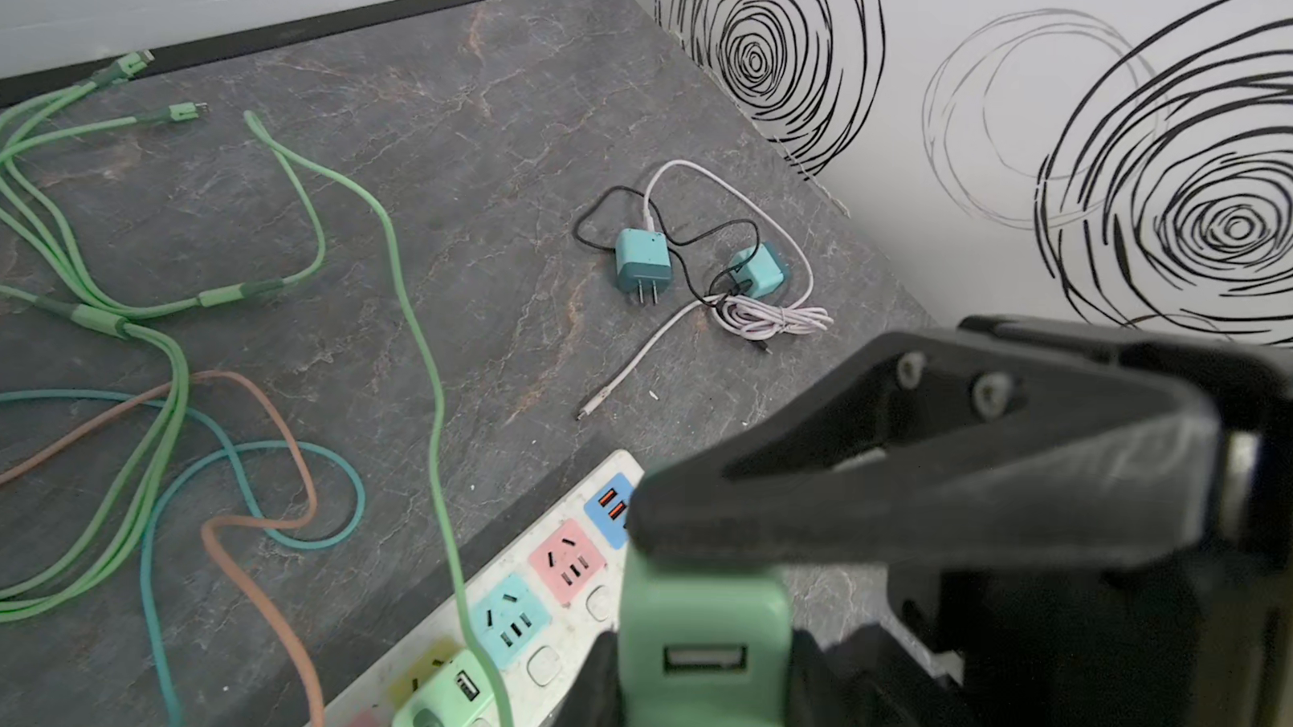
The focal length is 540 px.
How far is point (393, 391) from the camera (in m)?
0.346
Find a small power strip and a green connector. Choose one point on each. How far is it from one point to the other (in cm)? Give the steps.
Small power strip: pixel (547, 585), depth: about 31.0 cm
Green connector: pixel (703, 622), depth: about 7.8 cm
Difference across the image: about 12.9 cm
Depth difference = 31.0 - 7.8 = 23.2 cm
Distance = sqrt(difference across the image^2 + depth difference^2) = sqrt(12.9^2 + 23.2^2) = 26.5 cm
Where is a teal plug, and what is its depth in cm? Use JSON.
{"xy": [643, 270], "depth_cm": 44.4}
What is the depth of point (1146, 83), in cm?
46.3
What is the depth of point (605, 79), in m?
0.560
